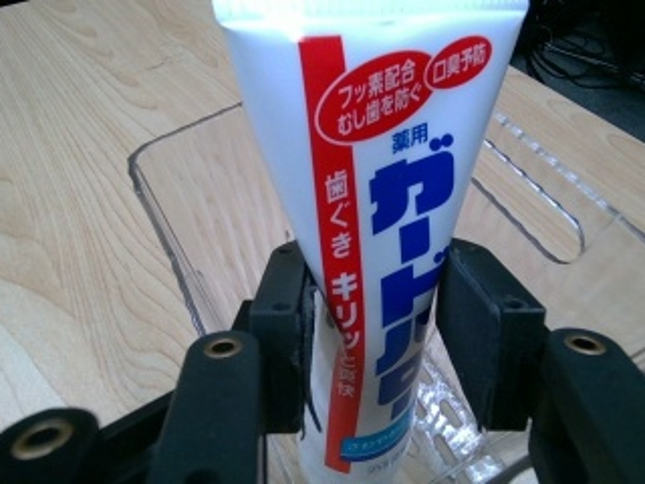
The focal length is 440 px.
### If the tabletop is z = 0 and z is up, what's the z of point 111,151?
0.000 metres

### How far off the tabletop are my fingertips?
0.093 metres

